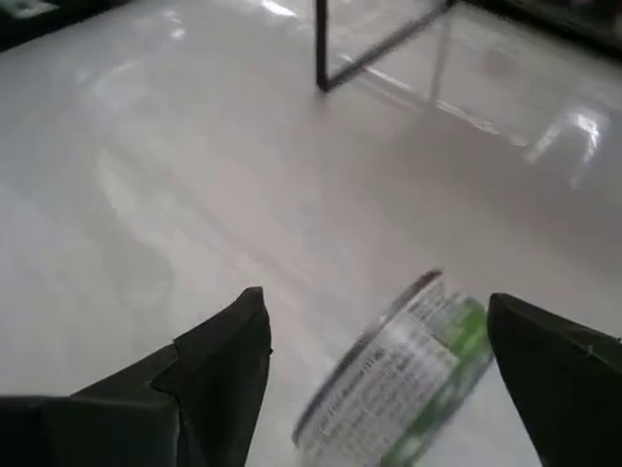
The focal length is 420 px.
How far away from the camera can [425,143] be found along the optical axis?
297 mm

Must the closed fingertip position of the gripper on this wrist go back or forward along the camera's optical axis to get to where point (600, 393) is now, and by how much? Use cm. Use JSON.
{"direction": "back", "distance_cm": 4.7}

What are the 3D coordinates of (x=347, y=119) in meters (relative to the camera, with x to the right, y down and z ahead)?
(0.028, -0.085, 0.315)

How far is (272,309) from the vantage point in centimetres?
22.5

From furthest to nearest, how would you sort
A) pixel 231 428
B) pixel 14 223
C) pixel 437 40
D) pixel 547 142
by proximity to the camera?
1. pixel 437 40
2. pixel 547 142
3. pixel 14 223
4. pixel 231 428

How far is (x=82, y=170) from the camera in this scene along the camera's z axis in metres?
0.292

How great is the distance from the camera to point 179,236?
0.841 feet

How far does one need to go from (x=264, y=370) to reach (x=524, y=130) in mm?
288

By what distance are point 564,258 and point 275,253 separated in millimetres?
171

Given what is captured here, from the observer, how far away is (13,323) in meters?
0.227

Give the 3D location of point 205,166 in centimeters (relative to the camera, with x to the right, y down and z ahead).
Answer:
(-7.1, -4.5, 29.1)

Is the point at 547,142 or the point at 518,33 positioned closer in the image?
the point at 547,142

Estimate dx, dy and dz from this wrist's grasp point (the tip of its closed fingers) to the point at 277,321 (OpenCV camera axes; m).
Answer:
(-0.036, 0.027, 0.113)

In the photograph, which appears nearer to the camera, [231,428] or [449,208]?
[231,428]

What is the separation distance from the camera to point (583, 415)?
65mm

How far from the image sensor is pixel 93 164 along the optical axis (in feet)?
0.969

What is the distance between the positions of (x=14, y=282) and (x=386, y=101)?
0.891 ft

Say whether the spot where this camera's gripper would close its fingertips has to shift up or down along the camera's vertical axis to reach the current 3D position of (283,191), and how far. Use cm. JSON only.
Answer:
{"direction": "up", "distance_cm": 4.6}

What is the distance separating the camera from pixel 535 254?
23.8cm

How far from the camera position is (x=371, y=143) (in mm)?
299

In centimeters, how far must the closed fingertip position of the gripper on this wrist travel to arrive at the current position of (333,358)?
10.9

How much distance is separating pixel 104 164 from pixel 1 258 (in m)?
0.084

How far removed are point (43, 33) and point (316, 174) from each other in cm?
30.3

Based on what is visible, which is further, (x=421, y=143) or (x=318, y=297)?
(x=421, y=143)

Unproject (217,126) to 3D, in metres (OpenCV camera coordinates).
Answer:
(-0.068, -0.079, 0.315)

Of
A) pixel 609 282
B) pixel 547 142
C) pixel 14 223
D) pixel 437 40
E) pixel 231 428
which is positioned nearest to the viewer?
pixel 231 428
